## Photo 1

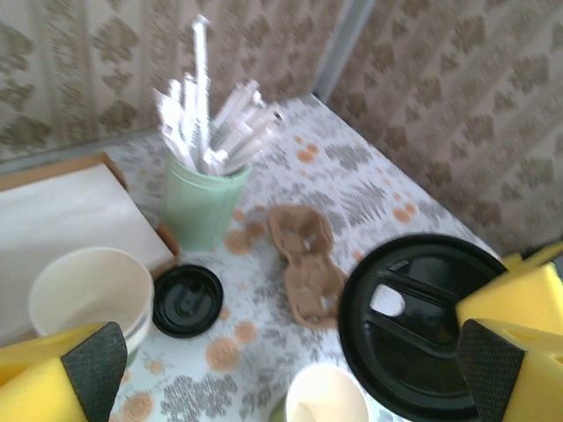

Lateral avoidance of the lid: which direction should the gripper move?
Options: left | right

right

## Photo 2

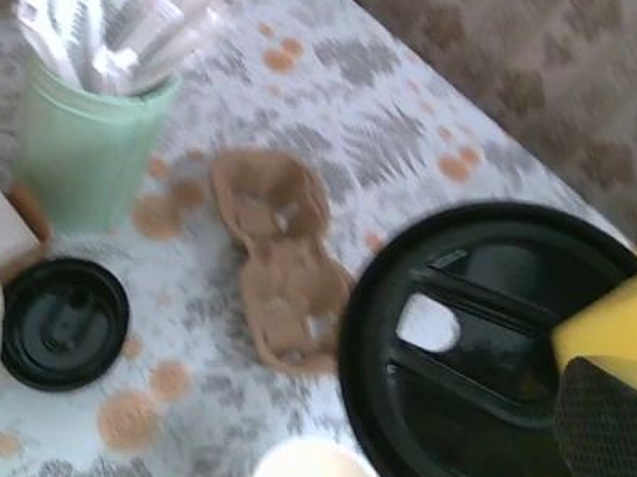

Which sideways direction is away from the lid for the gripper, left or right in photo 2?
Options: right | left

right

